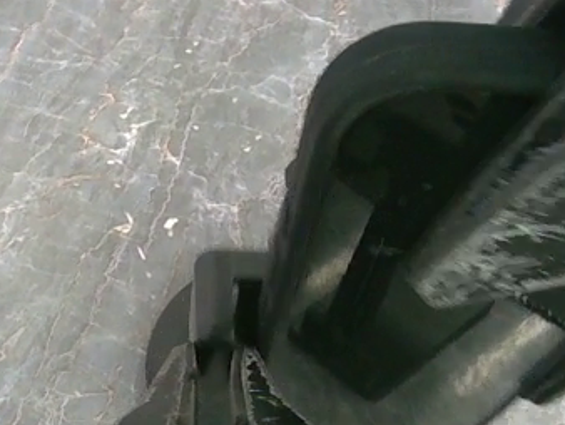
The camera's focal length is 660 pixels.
Query: Next: the stand located at (x=398, y=362) or the surface at (x=244, y=139), which is closer to the camera? Reply in plain English.
Result: Looking at the stand located at (x=398, y=362) and the surface at (x=244, y=139), what sits nearer the lens is the stand located at (x=398, y=362).
Query: Range to the surface at (x=478, y=146), in mm? Reply in plain English.
Result: The range from the camera to the surface at (x=478, y=146) is 100 mm.
Query: Estimate how far from the lens the surface at (x=34, y=156) is. Measure in mm. Reply in plain English.
Result: In this image, the depth of the surface at (x=34, y=156) is roughly 365 mm.
Query: Could you tell me how far apart the stand located at (x=398, y=362) and the surface at (x=244, y=139) really are, in mm? Reply in plain English.
Result: Measured point to point, the stand located at (x=398, y=362) and the surface at (x=244, y=139) are 245 mm apart.
Query: distance the surface at (x=34, y=156) and the surface at (x=478, y=146)
Measure in mm. Reply in plain English.
Result: From the surface at (x=34, y=156) to the surface at (x=478, y=146) it is 316 mm.
Query: Less than 970 mm between the lens and the surface at (x=124, y=97)? Yes or no?
Result: yes
